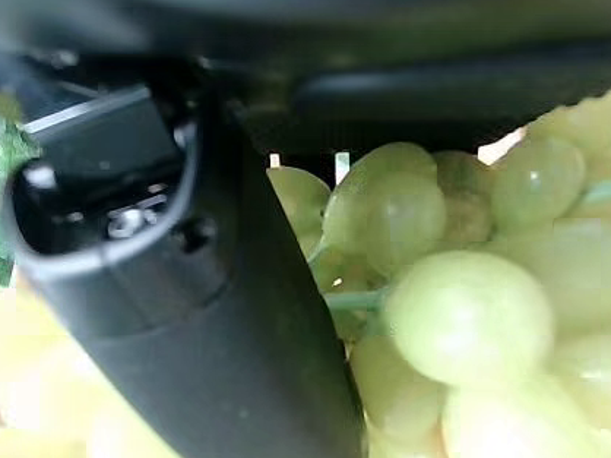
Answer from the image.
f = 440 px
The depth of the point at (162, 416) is six centimetres.
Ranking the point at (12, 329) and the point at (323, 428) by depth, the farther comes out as the point at (12, 329).
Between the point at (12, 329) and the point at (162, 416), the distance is five centimetres.
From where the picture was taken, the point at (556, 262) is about nine centimetres away.
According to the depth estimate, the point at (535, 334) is seven centimetres from the camera.
